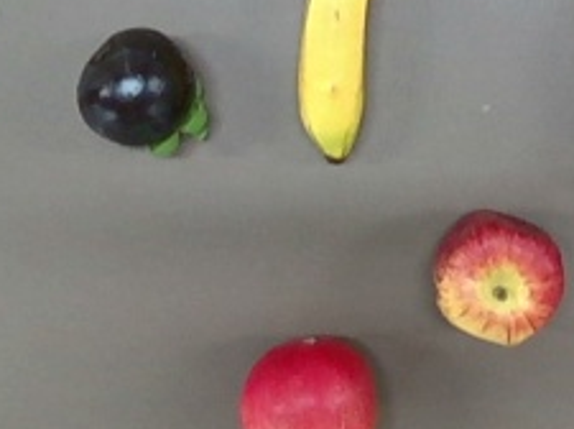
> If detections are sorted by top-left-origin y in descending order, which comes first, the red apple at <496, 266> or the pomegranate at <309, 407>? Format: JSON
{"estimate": "the pomegranate"}
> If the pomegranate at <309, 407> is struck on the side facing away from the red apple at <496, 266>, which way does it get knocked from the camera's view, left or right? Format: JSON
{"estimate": "right"}
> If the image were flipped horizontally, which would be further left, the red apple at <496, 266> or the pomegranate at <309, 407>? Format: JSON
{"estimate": "the red apple"}
